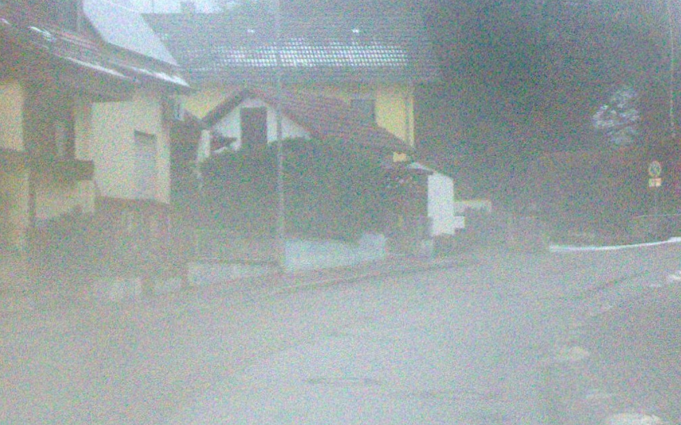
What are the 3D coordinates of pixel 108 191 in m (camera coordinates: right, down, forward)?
(-4.24, -0.38, 42.51)

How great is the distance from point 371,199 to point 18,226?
76.1ft

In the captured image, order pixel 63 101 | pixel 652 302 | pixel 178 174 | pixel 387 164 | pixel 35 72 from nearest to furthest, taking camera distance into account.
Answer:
pixel 652 302 < pixel 35 72 < pixel 63 101 < pixel 178 174 < pixel 387 164

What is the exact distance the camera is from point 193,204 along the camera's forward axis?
51817mm

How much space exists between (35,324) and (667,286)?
9403 mm

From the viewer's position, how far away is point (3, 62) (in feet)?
129

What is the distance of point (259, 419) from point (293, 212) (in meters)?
33.2

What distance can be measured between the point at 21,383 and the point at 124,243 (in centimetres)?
1855

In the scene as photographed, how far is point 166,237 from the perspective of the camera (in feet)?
159

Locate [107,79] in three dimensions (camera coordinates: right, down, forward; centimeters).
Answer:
(-427, -243, 4259)

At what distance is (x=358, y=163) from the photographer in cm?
5528

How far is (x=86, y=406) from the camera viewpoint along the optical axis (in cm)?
1977

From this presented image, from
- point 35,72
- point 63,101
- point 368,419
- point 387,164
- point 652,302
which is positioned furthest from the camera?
point 387,164

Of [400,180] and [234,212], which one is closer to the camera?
[234,212]

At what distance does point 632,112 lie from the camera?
1349 inches

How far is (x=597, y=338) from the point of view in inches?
1153

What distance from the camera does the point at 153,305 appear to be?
134ft

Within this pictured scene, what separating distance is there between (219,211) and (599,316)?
19.1 m

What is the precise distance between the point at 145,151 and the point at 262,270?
3.54 m

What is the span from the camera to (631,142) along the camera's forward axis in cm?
3425

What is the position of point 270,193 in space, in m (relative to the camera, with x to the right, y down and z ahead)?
(-1.55, -0.42, 51.43)

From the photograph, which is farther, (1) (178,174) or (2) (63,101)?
(1) (178,174)

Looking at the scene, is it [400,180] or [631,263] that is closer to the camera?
[631,263]
